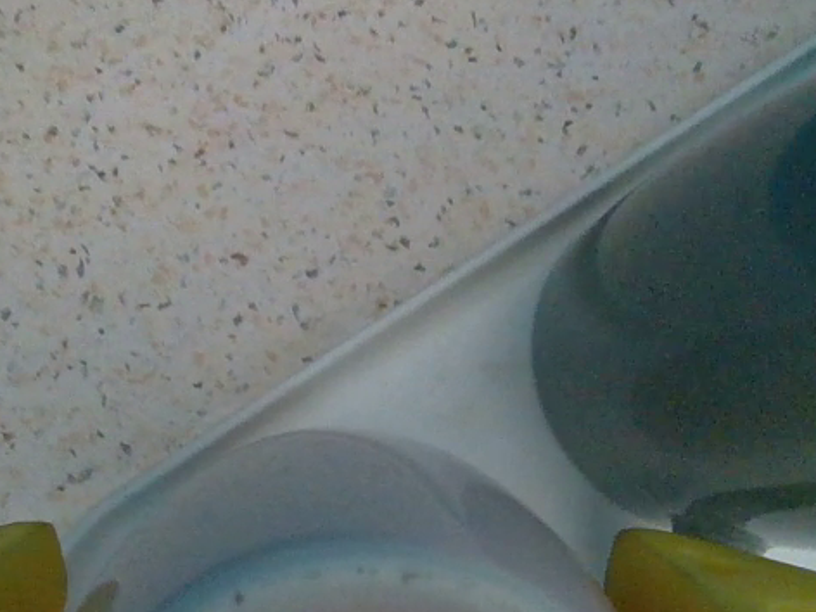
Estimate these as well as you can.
(1) If a hook dragged the dark grey mug at (739,318) horizontally until it reached the nearer side edge of the picture, would it move left or right?
1) left 2) right
Solution: 2)
(2) As a diptych made by cutting this image in two, which panel shows the dark grey mug at (739,318), left or right?
1) right 2) left
Solution: 1)
